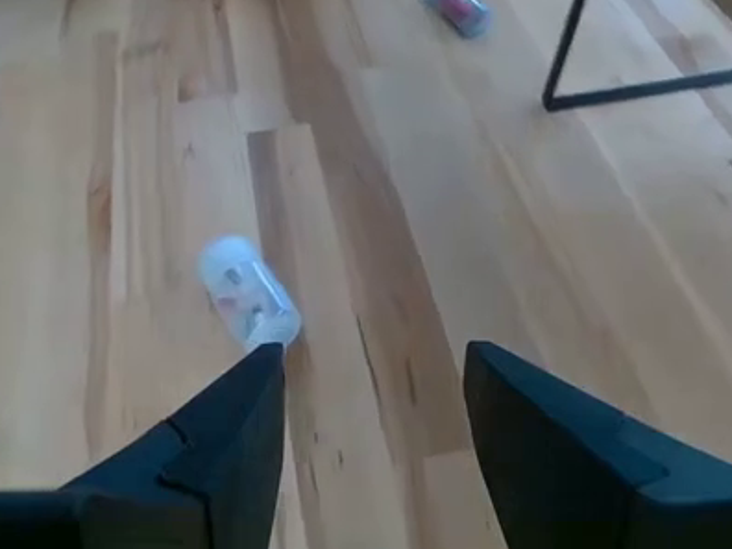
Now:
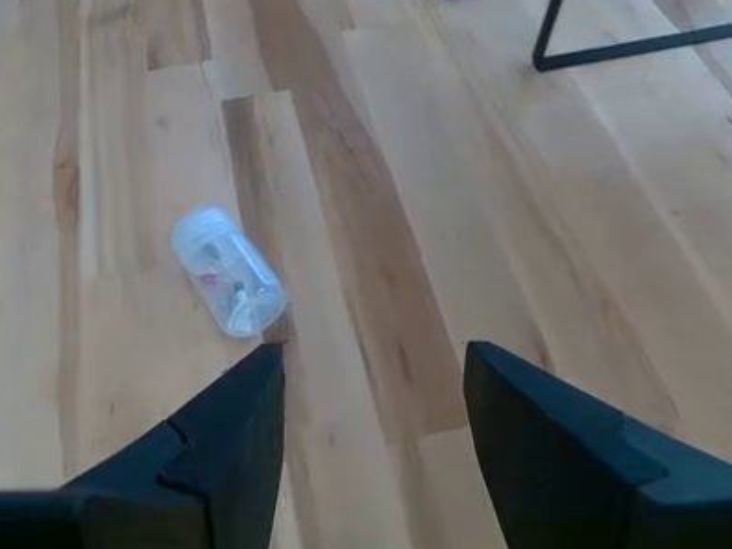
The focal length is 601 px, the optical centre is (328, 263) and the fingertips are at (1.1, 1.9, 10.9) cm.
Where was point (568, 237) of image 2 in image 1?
[571, 270]
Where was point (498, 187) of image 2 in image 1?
[505, 222]
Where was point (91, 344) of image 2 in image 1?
[118, 360]
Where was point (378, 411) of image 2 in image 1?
[385, 431]
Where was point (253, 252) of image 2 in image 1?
[272, 279]
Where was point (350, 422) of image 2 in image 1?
[359, 442]
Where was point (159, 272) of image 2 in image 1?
[184, 294]
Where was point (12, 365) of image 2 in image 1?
[44, 376]
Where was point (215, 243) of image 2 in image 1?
[237, 268]
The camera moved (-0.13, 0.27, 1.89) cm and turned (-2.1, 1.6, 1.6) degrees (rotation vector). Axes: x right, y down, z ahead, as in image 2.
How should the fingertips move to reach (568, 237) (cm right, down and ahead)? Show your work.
In image 1: (571, 270)
Lens distortion: small
Without the rotation = (571, 270) rotated by (2.1, -1.6, -1.6) degrees = (552, 242)
Shift in x = 552 - 568 = -16 px
Pixels from centre = 552 - 328 = 224 px
Depth = (focal length * move right - pixels from centre * move ahead) / shift = (601 * (-0.13) - 224 * 1.89) / (-16) = (-78.13 - 423.36) / (-16) = -501.49 / (-16) = 31.3 cm
Right of the camera = (x - centre x) * depth / focal length = (568 - 328) * 31.3 / 601 = 12.5 cm
Down from the camera = (y - centre y) * depth / focal length = (237 - 263) * 31.3 / 601 = -1.4 cm
From the fingertips = (right, down, depth) - fingertips = (12.5, -1.4, 31.3) - (1.1, 1.9, 10.9) = (11.4, -3.3, 20.4) cm
Between the fingers? no
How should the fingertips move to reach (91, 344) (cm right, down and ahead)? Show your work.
In image 1: (118, 360)
Lens distortion: small
Without the rotation = (118, 360) rotated by (2.1, -1.6, -1.6) degrees = (103, 344)
Shift in x = 103 - 91 = 12 px
Pixels from centre = 103 - 328 = -225 px
Depth = (focal length * move right - pixels from centre * move ahead) / shift = (601 * (-0.13) - (-225) * 1.89) / 12 = (-78.13 - (-425.25)) / 12 = 347.12 / 12 = 28.9 cm
Right of the camera = (x - centre x) * depth / focal length = (91 - 328) * 28.9 / 601 = -11.4 cm
Down from the camera = (y - centre y) * depth / focal length = (344 - 263) * 28.9 / 601 = 3.9 cm
From the fingertips = (right, down, depth) - fingertips = (-11.4, 3.9, 28.9) - (1.1, 1.9, 10.9) = (-12.5, 2.0, 18.0) cm
Between the fingers? no
